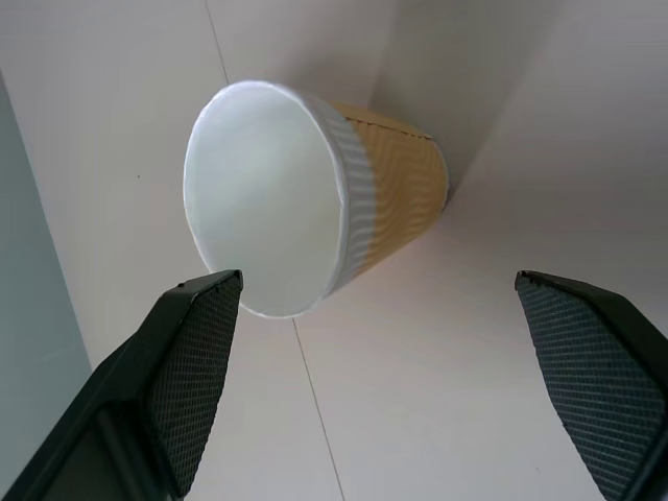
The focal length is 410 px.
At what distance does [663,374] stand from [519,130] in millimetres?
123

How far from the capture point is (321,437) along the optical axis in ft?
0.958

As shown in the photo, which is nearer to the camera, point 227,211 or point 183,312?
point 183,312

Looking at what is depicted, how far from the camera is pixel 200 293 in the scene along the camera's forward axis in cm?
7.8

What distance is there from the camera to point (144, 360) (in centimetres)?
6.1

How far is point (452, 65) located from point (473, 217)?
6.6 cm

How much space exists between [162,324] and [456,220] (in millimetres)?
148

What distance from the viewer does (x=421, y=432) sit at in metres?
0.232

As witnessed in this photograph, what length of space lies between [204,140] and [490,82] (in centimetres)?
11.5

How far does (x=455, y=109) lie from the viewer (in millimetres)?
176

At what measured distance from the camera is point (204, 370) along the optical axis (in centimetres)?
7.7

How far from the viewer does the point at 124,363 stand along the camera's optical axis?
0.061 m

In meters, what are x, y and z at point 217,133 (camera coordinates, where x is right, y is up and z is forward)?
(-0.040, 0.042, 0.142)

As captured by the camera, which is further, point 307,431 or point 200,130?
point 307,431

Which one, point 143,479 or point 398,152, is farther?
point 398,152

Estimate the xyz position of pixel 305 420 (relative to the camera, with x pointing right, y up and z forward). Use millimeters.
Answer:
(-20, -123, 299)

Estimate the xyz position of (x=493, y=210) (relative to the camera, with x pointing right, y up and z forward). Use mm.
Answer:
(68, 18, 175)

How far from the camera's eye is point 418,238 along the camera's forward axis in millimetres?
200

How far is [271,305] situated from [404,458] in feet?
0.537

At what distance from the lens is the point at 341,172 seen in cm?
10.9

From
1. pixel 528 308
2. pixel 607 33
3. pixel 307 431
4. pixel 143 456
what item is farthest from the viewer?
pixel 307 431

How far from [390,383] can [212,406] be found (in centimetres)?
17.2

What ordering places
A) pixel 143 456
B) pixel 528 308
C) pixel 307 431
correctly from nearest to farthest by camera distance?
pixel 143 456, pixel 528 308, pixel 307 431
